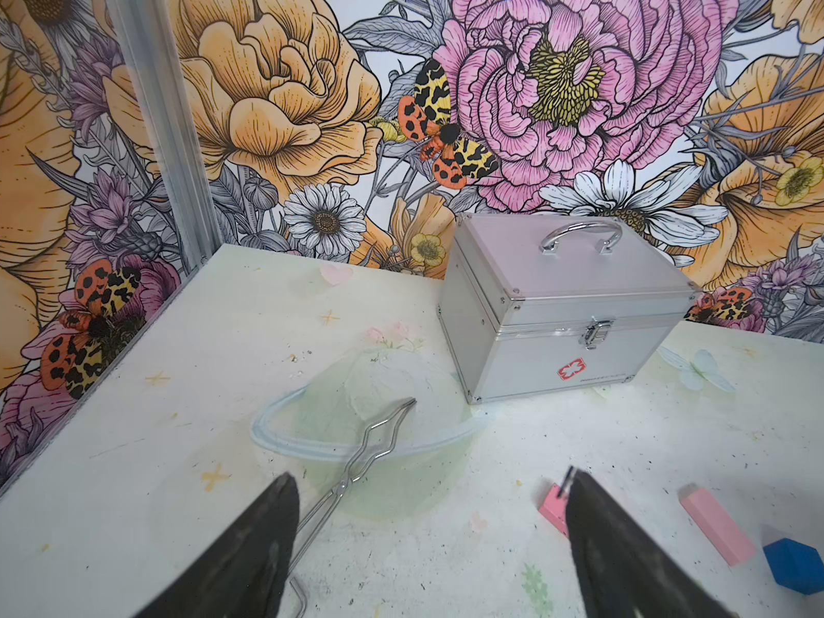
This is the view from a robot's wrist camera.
- From the wrist camera's view, on which side of the gripper, left or right, could another object sit while sharing the handle's side?
= right
- After flipping this image so left swaps with right, is the small blue block @ (799, 569) on the left or right?
= left
- If the handle were packed so it is in the same image column as the small blue block @ (799, 569), would that mean pushing it right?
= yes
- If you were moving the metal case @ (558, 310) instead, would you move it left or right, as the camera sees it, to put it dead centre?
= left
